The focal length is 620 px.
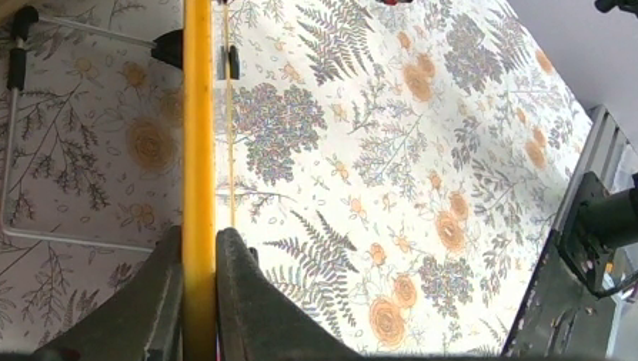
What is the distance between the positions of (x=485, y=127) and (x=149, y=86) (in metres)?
0.458

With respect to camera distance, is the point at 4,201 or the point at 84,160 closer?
the point at 4,201

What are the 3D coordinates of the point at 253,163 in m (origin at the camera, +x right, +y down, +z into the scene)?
(-0.052, -0.013, 0.472)

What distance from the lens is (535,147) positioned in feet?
2.729

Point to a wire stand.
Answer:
(17,70)

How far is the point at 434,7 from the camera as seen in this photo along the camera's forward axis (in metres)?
0.796

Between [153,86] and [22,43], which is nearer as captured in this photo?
[22,43]

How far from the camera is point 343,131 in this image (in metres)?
0.566

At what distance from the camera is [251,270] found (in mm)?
111

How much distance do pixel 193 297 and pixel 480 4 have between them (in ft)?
2.864

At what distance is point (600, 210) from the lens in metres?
0.801

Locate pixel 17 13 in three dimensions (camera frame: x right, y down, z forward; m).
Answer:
(-0.192, -0.107, 0.363)

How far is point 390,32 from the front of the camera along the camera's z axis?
27.48 inches

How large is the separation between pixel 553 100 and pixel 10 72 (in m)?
0.782

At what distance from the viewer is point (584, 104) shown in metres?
1.074

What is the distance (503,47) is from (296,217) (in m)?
0.533

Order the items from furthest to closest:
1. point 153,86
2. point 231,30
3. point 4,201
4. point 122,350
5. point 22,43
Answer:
point 231,30
point 153,86
point 22,43
point 4,201
point 122,350

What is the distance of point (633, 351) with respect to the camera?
779 millimetres
